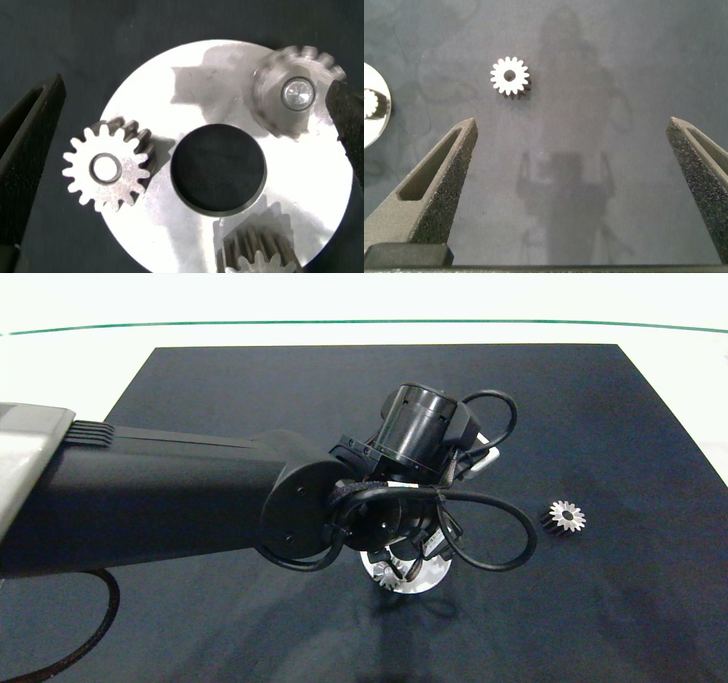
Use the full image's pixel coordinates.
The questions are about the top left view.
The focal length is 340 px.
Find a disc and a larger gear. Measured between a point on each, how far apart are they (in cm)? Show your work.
Disc: pixel (309, 187), depth: about 17.4 cm
Larger gear: pixel (292, 94), depth: about 15.5 cm
Difference in the image plane: about 5.1 cm
Depth difference = 17.4 - 15.5 = 1.9 cm
Distance = sqrt(difference in the image plane^2 + depth difference^2) = sqrt(5.1^2 + 1.9^2) = 5.4 cm
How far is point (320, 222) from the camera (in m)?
0.175
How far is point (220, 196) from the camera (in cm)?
18.6
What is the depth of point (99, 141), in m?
0.156
